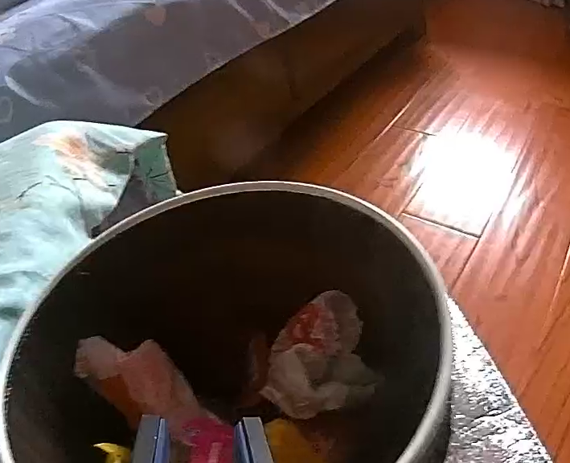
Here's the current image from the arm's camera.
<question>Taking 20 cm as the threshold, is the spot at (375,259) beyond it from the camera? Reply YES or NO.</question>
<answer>YES</answer>
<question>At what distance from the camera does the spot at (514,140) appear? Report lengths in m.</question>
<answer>1.050</answer>
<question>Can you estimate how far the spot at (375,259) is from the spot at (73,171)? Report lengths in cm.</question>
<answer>23.1</answer>
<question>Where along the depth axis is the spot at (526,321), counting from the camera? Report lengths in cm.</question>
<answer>69.7</answer>
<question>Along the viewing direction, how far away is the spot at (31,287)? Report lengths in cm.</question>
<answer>23.4</answer>
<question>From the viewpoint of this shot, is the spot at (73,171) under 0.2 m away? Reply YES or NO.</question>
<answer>NO</answer>
